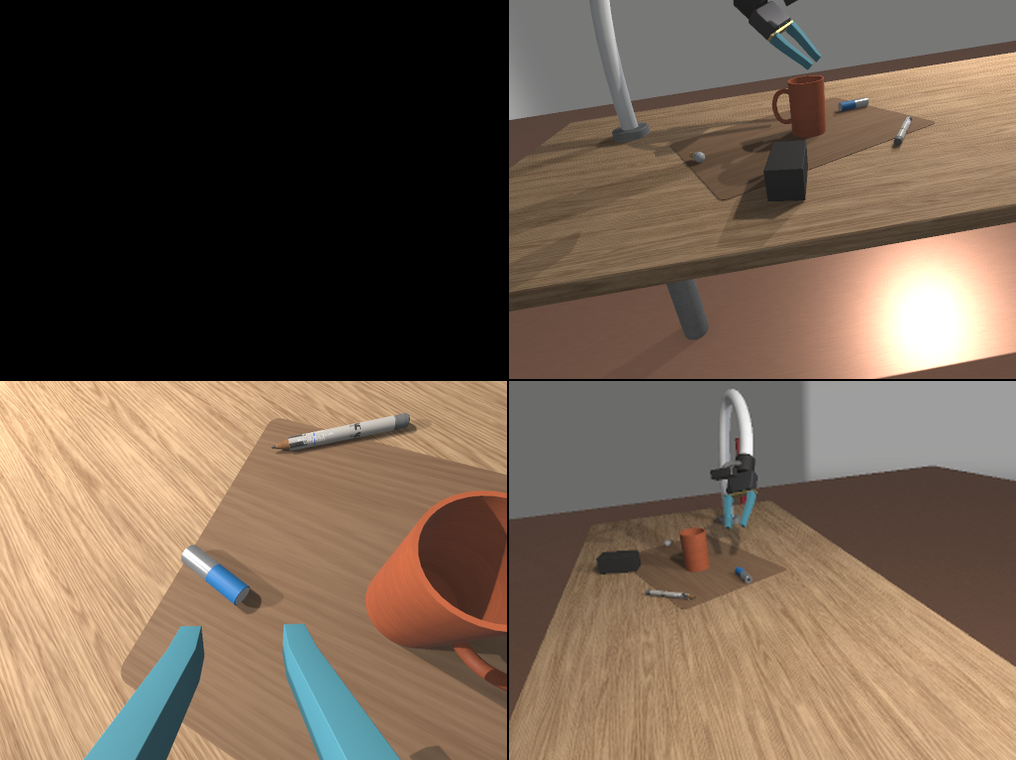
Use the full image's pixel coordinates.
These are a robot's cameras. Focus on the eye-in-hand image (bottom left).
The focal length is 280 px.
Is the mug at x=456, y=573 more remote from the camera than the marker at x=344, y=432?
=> no
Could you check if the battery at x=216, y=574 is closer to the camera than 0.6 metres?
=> yes
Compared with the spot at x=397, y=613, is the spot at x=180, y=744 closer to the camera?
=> no
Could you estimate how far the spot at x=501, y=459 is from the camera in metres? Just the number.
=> 0.261
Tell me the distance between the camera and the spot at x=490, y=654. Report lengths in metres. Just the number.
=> 0.209
